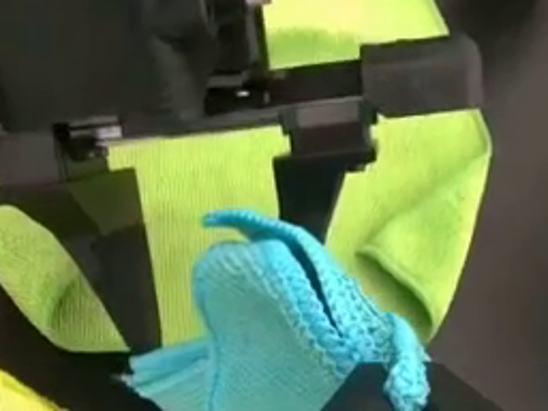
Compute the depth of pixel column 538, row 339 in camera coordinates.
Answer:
318 millimeters
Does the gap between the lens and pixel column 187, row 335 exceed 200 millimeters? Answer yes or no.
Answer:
yes
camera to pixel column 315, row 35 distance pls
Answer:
393 millimeters
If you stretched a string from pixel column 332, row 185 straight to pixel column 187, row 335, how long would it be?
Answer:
105 millimeters
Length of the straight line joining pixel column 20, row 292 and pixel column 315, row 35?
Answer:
212 millimeters
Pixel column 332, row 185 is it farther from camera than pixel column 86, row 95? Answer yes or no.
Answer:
yes
